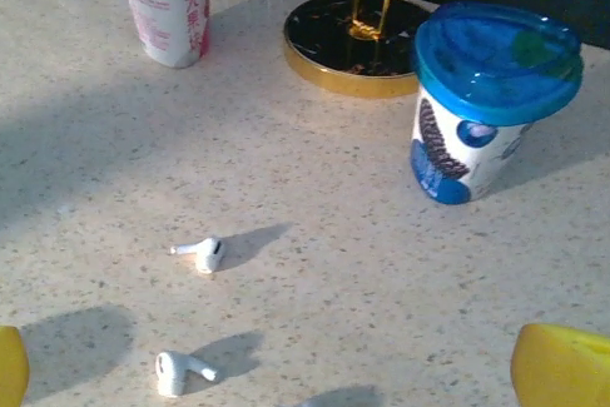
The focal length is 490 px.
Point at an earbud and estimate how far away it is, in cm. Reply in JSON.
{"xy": [174, 365], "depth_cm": 25.0}
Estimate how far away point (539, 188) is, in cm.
34.6
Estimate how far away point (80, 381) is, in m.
0.258
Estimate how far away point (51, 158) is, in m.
0.377
